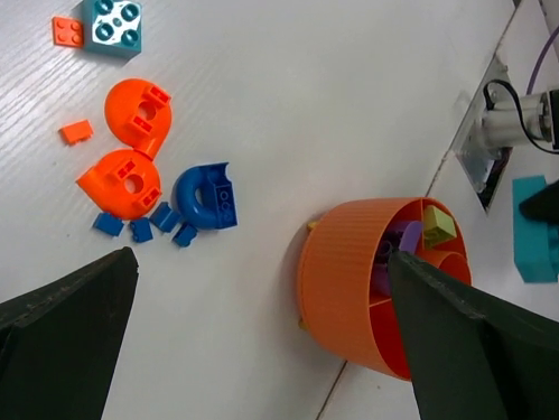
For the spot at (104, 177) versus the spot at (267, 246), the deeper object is the spot at (267, 246).
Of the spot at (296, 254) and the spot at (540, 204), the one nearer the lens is the spot at (540, 204).
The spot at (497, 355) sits 3.0 inches from the camera.
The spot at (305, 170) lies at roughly 15.8 inches from the camera.
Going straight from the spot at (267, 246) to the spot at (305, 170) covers 3.2 inches.
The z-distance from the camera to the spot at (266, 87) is 14.6 inches.
